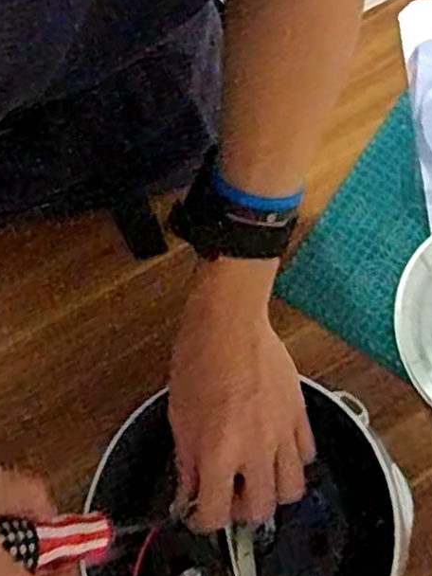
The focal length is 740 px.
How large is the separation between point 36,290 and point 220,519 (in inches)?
13.77

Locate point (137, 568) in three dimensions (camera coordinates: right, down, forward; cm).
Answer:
(-5.3, 19.0, 55.3)

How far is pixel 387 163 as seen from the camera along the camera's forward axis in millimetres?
754

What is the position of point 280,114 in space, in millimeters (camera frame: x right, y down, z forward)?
(38, -102, 423)

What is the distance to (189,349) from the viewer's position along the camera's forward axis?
0.506 meters

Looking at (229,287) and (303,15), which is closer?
(303,15)

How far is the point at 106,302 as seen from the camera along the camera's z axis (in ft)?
2.474

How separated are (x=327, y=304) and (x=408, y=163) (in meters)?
0.171

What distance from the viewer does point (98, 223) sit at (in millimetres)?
761

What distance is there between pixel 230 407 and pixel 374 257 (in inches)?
12.44

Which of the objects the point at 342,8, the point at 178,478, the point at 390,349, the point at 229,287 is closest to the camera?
the point at 342,8

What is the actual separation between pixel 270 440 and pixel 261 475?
0.022 metres

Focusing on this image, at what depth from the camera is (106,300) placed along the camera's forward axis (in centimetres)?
75.4

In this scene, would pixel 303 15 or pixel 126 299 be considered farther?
pixel 126 299

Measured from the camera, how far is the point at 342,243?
2.444 feet

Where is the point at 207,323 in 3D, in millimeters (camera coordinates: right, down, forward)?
(-5, 21, 492)

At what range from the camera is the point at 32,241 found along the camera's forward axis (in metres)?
0.761

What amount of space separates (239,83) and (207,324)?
15.8 cm

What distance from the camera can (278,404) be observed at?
1.621 feet

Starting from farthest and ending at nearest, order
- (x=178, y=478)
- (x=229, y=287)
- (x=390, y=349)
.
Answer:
(x=390, y=349), (x=178, y=478), (x=229, y=287)

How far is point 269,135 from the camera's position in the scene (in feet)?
1.409

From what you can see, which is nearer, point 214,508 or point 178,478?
point 214,508

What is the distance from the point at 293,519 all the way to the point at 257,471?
0.078 metres
